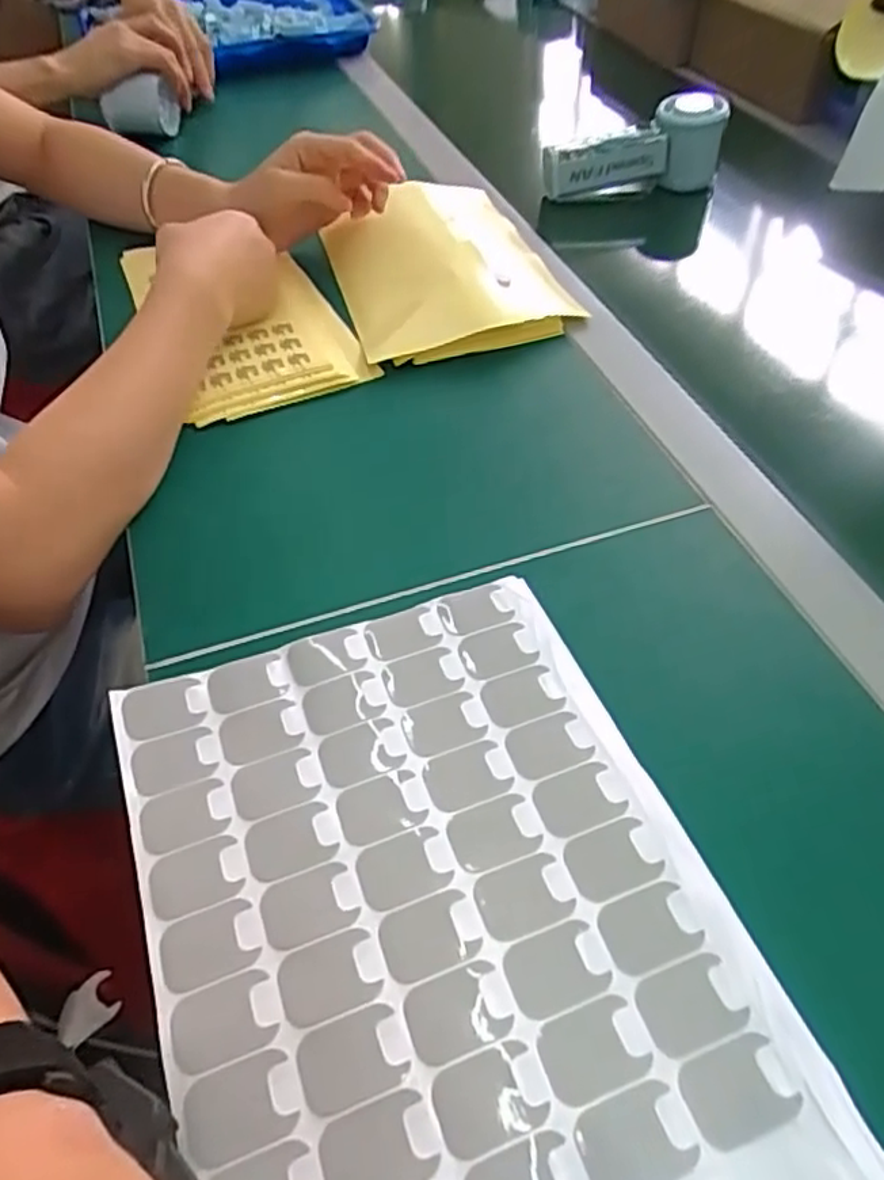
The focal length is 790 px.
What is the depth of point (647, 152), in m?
0.66
